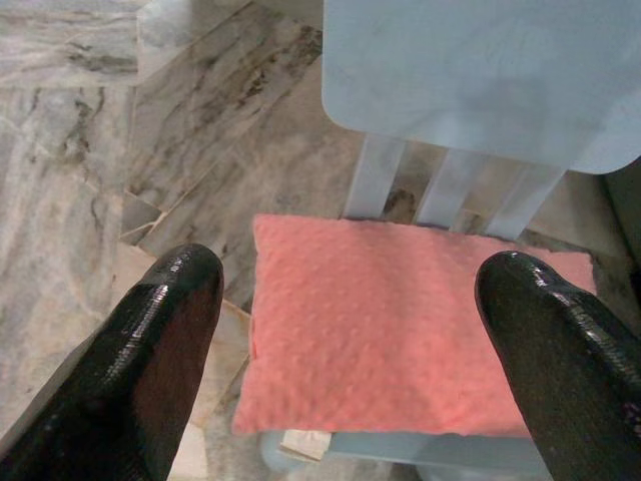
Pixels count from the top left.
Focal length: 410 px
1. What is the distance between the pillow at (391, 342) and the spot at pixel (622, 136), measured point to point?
30.5 cm.
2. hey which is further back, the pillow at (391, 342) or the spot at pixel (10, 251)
The spot at pixel (10, 251).
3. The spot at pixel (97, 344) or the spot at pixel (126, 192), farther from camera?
The spot at pixel (126, 192).
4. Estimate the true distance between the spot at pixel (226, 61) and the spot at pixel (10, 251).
67.2 cm.
